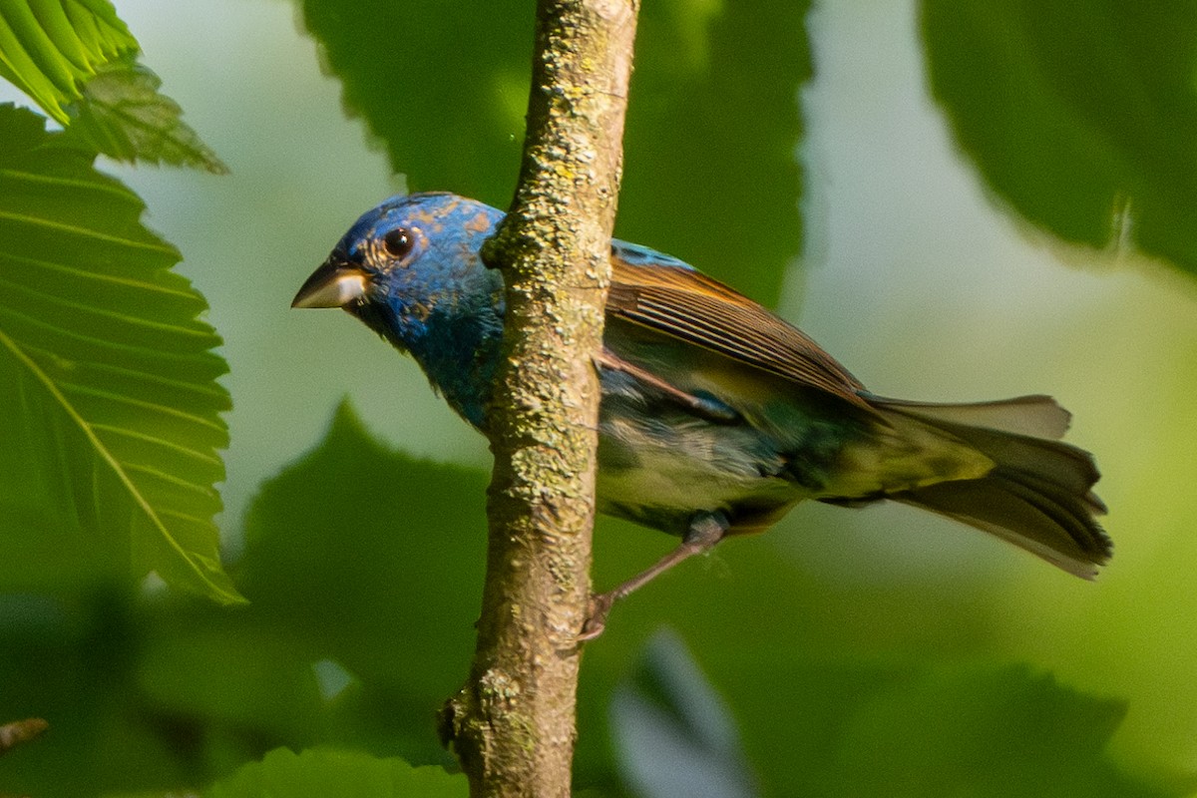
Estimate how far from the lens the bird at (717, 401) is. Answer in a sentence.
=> Measured from the camera, the bird at (717, 401) is 24.7cm away.
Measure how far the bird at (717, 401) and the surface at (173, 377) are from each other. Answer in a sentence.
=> A straight line from the bird at (717, 401) to the surface at (173, 377) would be 8.3cm long.
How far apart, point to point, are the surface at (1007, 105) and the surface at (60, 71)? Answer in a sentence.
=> The Euclidean distance from the surface at (1007, 105) to the surface at (60, 71) measures 16.9cm.
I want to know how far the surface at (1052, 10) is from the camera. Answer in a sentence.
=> The surface at (1052, 10) appears at a camera distance of 29.2cm.
